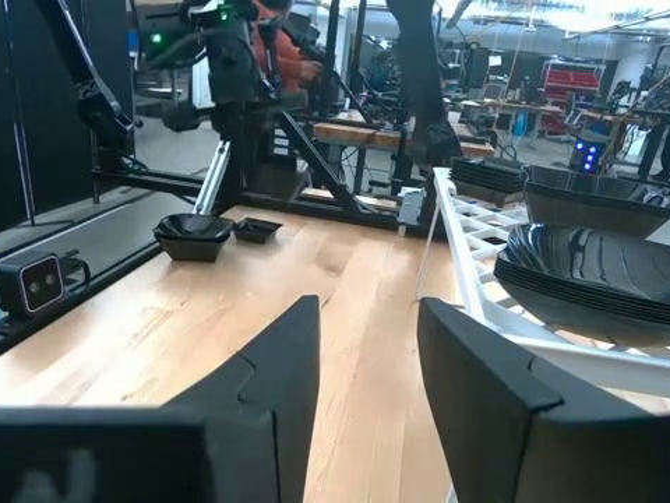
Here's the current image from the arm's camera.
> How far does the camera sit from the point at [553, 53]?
The point at [553, 53] is at a depth of 4.06 m.
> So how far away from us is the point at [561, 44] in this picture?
The distance between the lens and the point at [561, 44] is 4.04 m.
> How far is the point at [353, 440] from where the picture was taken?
The distance between the lens and the point at [353, 440] is 0.32 m.
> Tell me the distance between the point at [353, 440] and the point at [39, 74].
The point at [353, 440] and the point at [39, 74] sit about 2.80 m from each other.
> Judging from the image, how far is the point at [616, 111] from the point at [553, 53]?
The point at [616, 111] and the point at [553, 53] sit about 0.78 m from each other.
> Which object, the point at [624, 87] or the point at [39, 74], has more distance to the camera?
When the point at [624, 87] and the point at [39, 74] are compared by camera distance, the farther is the point at [624, 87].
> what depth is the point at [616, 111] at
The point at [616, 111] sits 4.11 m from the camera.
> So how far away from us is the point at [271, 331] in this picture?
The point at [271, 331] sits 0.08 m from the camera.
